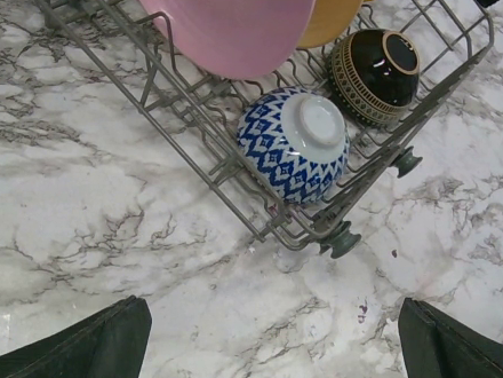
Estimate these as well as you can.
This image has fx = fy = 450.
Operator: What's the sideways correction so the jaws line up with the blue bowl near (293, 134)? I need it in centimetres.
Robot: Right 0.7 cm
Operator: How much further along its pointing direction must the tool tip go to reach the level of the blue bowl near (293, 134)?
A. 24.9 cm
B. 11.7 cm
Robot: A.
